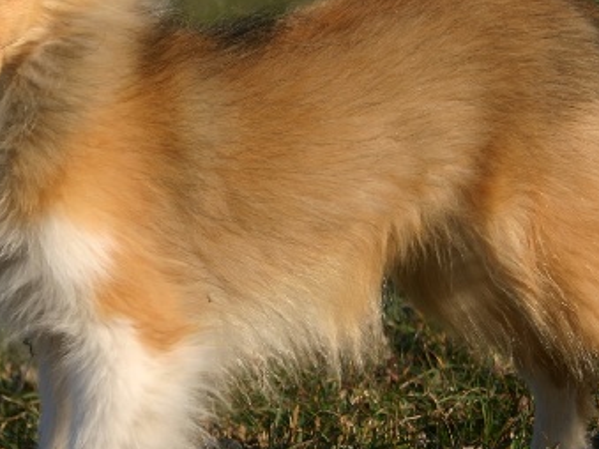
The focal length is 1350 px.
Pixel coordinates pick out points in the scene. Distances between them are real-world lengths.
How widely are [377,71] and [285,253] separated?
0.52 m

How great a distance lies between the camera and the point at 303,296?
3.55 m

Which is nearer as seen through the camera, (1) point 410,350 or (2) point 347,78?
(2) point 347,78

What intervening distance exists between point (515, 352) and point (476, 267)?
0.33m

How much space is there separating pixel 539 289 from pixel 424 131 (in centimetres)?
50

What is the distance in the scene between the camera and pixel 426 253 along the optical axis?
12.1 feet

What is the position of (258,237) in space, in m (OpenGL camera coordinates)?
(-0.10, -0.03, -3.43)

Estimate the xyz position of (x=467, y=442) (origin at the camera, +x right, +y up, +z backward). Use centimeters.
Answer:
(46, -60, -376)

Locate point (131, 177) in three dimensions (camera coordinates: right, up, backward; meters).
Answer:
(-0.40, 0.11, -3.18)

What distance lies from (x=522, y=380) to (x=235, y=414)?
834 millimetres

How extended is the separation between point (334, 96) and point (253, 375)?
2.87ft

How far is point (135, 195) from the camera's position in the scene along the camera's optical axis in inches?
125

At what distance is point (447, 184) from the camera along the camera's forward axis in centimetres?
351

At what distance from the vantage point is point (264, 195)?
340 centimetres

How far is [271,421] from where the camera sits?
3938 mm

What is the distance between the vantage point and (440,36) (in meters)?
3.53

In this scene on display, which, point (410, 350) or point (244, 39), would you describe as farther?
point (410, 350)

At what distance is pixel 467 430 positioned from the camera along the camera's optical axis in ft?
12.5

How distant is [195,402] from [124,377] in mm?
249

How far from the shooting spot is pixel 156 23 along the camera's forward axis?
3.50 meters

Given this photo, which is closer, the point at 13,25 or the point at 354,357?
the point at 13,25
